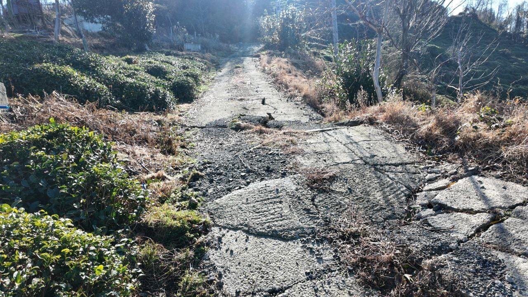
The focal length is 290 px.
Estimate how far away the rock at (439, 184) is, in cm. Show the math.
Endpoints: (423, 190), (450, 181)
True size ≈ 30.7 cm
Apparent size = √((450 - 423)² + (190 - 181)²) = 28 px
Depth = focal length × true size / apparent size = 290 × 30.7 / 28 = 318.0 cm
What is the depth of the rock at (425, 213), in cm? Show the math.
Endpoints: (415, 217), (435, 211)
True size ≈ 19.4 cm
Apparent size = √((435 - 415)² + (217 - 211)²) = 21 px
Depth = focal length × true size / apparent size = 290 × 19.4 / 21 = 267.9 cm
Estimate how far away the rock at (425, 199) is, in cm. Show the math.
Endpoints: (416, 194), (438, 193)
True size ≈ 21.9 cm
Apparent size = √((438 - 416)² + (194 - 193)²) = 22 px
Depth = focal length × true size / apparent size = 290 × 21.9 / 22 = 288.7 cm
